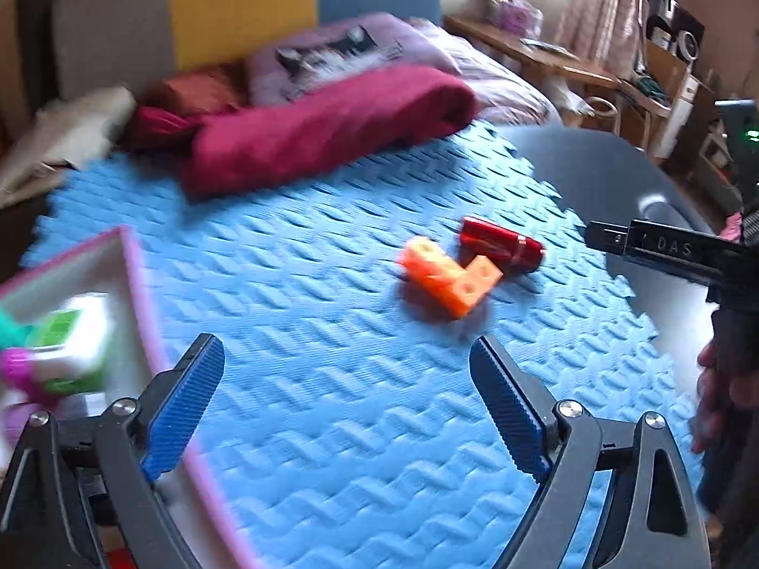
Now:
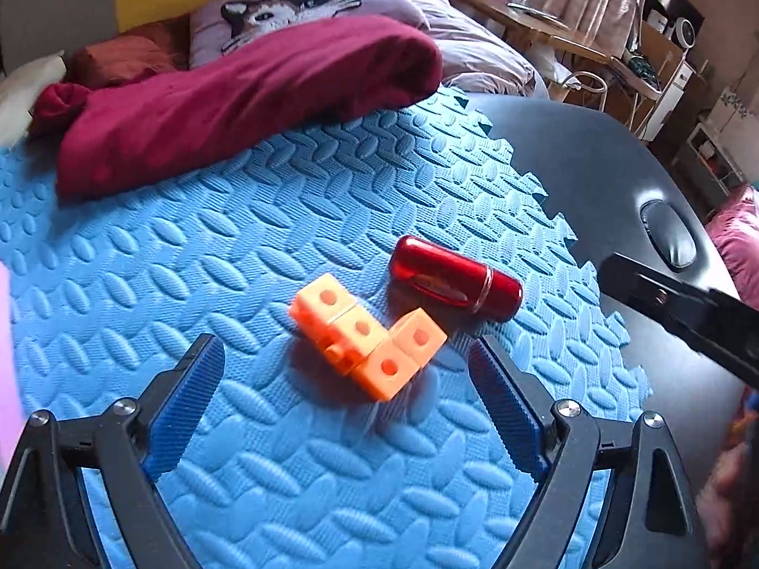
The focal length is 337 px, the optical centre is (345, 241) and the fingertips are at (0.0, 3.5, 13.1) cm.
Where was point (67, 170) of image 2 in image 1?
[200, 174]
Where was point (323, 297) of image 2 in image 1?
[422, 247]
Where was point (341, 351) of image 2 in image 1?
[437, 278]
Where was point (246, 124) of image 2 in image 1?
[344, 147]
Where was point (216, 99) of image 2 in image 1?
[319, 128]
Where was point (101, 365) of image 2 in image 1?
[254, 308]
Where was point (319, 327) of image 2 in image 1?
[422, 265]
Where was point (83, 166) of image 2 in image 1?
[215, 171]
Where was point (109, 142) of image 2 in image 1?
[235, 154]
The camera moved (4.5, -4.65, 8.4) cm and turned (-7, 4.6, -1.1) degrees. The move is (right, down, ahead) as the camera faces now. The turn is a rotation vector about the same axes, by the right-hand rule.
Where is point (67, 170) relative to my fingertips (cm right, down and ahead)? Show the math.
In image 1: (200, 174)
Lens distortion: too large to triangulate
Depth ≈ 16.3 cm
Right of the camera ≈ -18.5 cm
Down from the camera ≈ -4.7 cm
From the fingertips = (right, down, depth) − fingertips = (-18.5, -4.7, 16.3) − (0.0, 3.5, 13.1) = (-18.5, -8.2, 3.2) cm
Is that point where the fingertips would close? no
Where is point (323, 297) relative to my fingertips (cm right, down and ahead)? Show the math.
In image 1: (422, 247)
Lens distortion: small
With the camera's turn undone = (422, 247) rotated by (7, -4.6, 1.1) degrees = (395, 207)
Disparity in y = 207 − 297 = -90 px
Pixels from centre = 207 − 241 = -34 px
Depth = (focal length × move down − pixels from centre × move ahead) / disparity = (337 × (-4.65) − (-34) × 8.4) / (-90) = (-1567.05 − (-285.6)) / (-90) = -1281.45 / (-90) = 14.2 cm
Right of the camera = (x − centre x) × depth / focal length = (323 − 345) × 14.2 / 337 = -0.9 cm
Down from the camera = (y − centre y) × depth / focal length = (297 − 241) × 14.2 / 337 = 2.4 cm
From the fingertips = (right, down, depth) − fingertips = (-0.9, 2.4, 14.2) − (0.0, 3.5, 13.1) = (-0.9, -1.1, 1.1) cm
Is that point where the fingertips would close? maybe
